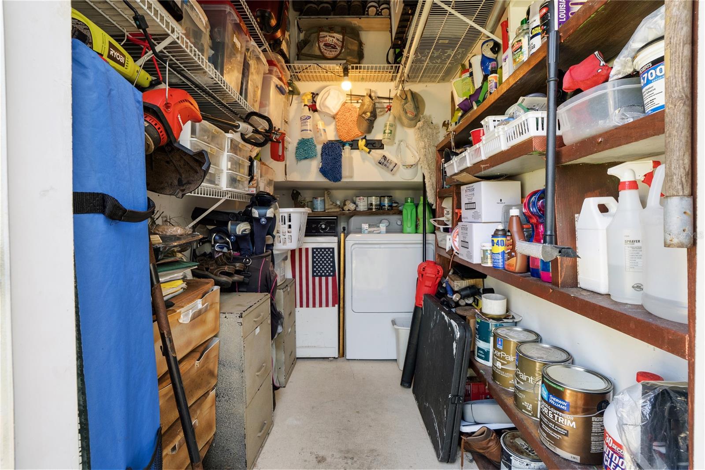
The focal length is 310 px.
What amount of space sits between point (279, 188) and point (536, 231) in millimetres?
2839

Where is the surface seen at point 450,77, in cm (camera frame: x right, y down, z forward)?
(90, -146, 290)

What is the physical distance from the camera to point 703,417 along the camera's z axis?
504 mm

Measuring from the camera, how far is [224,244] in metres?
2.04

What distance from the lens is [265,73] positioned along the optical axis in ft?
8.17

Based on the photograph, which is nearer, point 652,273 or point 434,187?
point 652,273

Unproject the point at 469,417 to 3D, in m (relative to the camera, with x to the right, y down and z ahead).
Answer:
(0.67, 1.05, 1.80)

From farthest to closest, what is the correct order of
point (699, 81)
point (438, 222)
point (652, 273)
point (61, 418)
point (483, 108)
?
point (438, 222)
point (483, 108)
point (652, 273)
point (61, 418)
point (699, 81)

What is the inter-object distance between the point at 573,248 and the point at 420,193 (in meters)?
2.69

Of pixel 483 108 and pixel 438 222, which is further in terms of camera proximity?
pixel 438 222

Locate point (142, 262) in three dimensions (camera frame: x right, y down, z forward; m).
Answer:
(-0.65, 0.08, 0.97)

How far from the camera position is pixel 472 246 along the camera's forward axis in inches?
68.4

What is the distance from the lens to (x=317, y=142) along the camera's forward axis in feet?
10.2

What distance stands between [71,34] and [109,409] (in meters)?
0.91

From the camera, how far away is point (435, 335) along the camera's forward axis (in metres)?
2.04

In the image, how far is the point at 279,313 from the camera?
2.37 m

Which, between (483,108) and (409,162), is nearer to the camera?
(483,108)

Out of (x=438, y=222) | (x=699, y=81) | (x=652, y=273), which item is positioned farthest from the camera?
(x=438, y=222)

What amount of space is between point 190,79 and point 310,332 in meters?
2.34

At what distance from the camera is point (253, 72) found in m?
2.16

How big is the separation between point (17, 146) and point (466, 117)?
6.43 ft

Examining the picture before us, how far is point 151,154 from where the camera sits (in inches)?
48.8

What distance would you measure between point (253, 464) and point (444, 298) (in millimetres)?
1533
